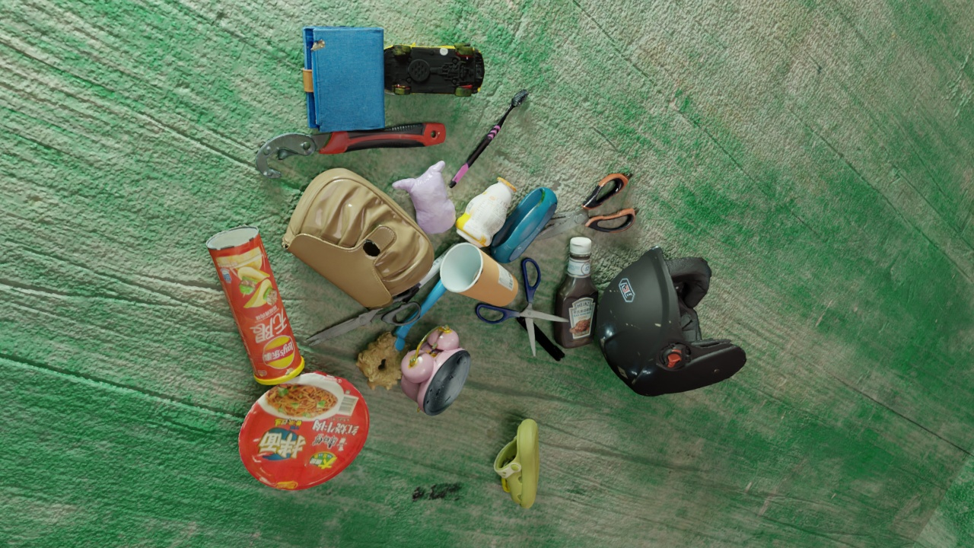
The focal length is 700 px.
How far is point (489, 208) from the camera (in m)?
1.042
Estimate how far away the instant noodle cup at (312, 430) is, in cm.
104.9
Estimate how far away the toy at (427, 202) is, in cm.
103.8
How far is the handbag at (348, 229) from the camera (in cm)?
97.7
